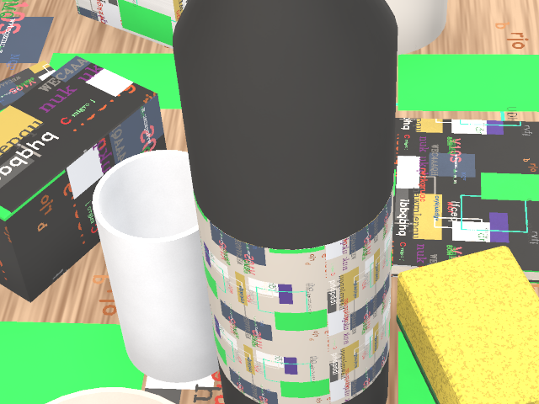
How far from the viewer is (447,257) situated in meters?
0.658

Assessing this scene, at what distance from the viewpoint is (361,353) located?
53.8 cm

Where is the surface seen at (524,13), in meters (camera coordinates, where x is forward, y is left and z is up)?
(0.835, -0.185, 0.137)

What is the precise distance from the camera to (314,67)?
41.5 cm

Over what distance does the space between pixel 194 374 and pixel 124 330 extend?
0.146ft

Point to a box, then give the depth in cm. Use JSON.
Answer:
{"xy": [65, 167], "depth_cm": 64.1}

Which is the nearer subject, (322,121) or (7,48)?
(322,121)

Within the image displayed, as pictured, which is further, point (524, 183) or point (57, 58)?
point (57, 58)

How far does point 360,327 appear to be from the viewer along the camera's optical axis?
0.524 m

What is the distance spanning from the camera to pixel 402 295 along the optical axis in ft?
2.012

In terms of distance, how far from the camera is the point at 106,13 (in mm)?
845

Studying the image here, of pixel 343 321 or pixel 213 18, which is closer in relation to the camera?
pixel 213 18

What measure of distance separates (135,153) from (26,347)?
0.131 meters

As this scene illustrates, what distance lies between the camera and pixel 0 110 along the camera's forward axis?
2.397ft

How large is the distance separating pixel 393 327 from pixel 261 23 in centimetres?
27.3

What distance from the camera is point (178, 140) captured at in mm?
758

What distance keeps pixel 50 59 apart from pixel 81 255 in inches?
7.91

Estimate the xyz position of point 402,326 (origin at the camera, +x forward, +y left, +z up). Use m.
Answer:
(0.627, -0.073, -0.068)
